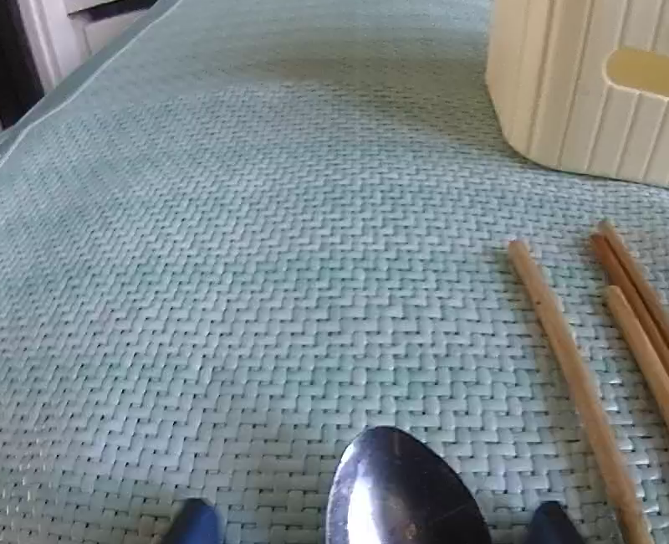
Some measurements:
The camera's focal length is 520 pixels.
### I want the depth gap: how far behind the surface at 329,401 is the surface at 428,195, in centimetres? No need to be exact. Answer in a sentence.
The surface at 428,195 sits deeper in the scene than the surface at 329,401, by 7 cm.

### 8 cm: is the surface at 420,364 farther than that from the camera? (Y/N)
Y

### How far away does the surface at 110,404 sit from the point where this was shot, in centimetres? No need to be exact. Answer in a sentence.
From where the picture was taken, the surface at 110,404 is about 14 cm away.

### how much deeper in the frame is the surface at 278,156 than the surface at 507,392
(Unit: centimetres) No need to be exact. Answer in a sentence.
The extra depth of the surface at 278,156 over the surface at 507,392 is 11 cm.

